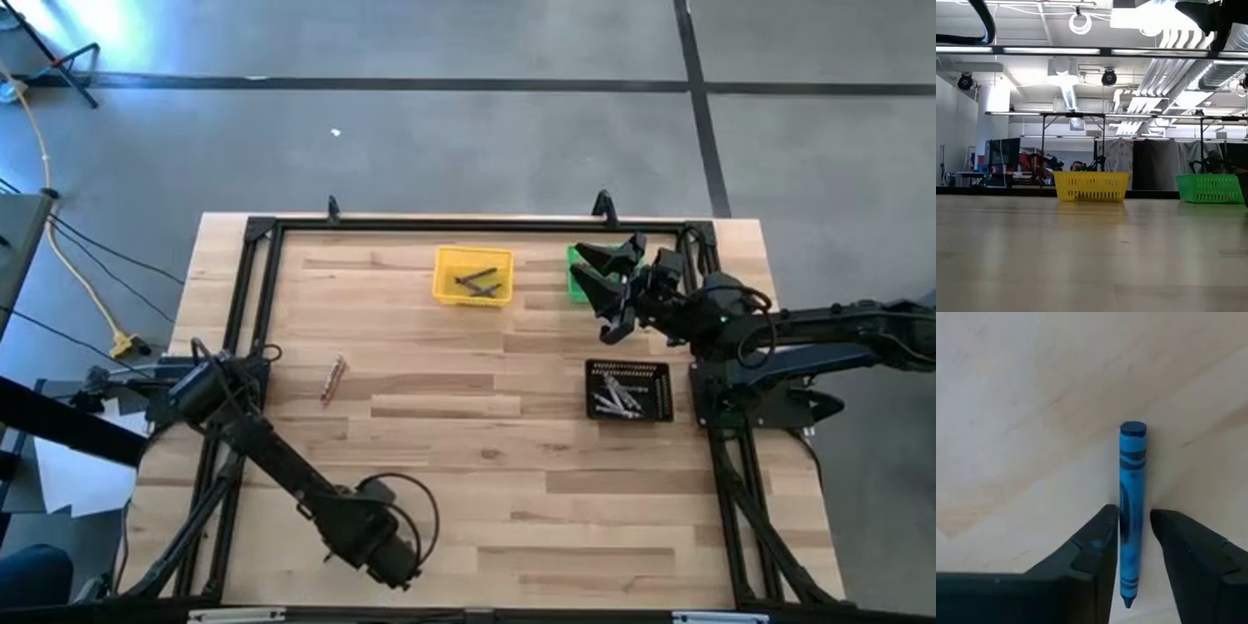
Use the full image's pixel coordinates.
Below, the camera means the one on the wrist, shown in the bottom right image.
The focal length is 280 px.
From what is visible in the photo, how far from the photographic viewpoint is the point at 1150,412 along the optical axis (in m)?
0.085

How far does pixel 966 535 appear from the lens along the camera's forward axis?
0.135m

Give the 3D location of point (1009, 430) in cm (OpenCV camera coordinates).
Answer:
(-2.8, -1.3, 10.0)

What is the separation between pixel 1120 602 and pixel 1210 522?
0.210 ft

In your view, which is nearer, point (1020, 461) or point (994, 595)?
point (994, 595)

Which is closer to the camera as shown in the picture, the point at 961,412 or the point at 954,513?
the point at 961,412

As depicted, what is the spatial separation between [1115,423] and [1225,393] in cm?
3.3

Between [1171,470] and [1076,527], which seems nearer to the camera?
[1171,470]

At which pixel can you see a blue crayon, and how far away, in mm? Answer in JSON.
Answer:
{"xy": [1132, 485], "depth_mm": 90}

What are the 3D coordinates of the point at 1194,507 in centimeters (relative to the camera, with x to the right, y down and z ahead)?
(3.7, 1.4, 9.8)

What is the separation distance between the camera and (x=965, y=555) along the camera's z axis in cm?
14.3

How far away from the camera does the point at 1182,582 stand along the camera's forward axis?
79 millimetres

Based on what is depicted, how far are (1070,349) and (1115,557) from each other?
6.2 cm

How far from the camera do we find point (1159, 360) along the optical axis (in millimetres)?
77

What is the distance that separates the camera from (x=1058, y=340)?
81 millimetres

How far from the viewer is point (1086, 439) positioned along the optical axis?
0.311 feet

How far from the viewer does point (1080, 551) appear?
0.220 feet

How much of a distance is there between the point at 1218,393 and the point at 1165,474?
31 mm
